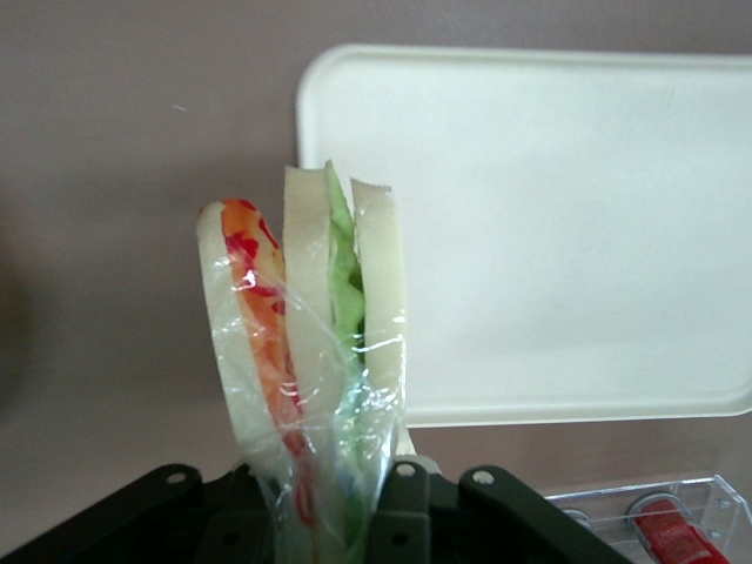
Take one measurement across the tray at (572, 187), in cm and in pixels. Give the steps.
Physical size ≈ 27.4 cm
Opposite edges: (524, 52), (524, 422)
Size in the image = 422 - 52 = 370 px
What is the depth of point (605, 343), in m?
0.35
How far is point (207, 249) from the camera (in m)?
0.12
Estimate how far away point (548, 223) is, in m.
0.31
